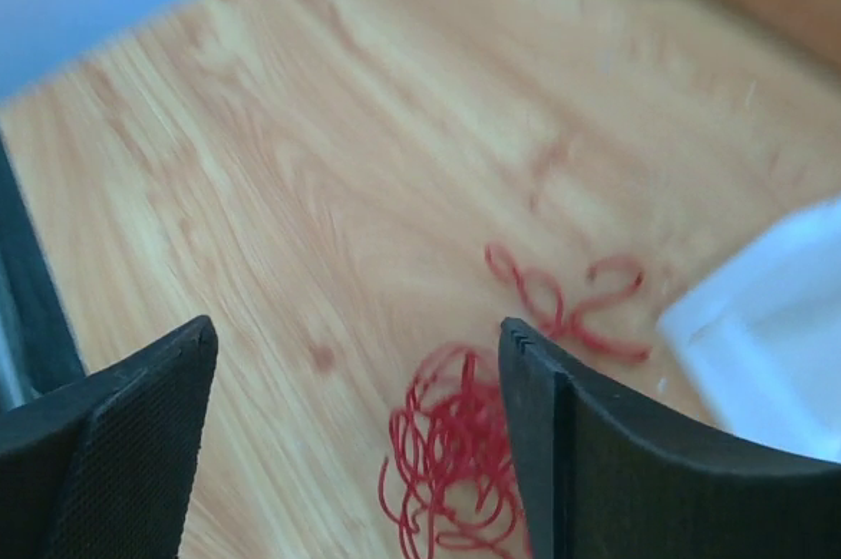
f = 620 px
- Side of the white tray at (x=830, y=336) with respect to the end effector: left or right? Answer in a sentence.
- For alignment with the white tray at (x=830, y=336), the direction of travel is right.
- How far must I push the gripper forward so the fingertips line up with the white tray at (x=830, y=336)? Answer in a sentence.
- Only counting the approach direction, the white tray at (x=830, y=336) is forward of the fingertip plane by 6.7 cm.
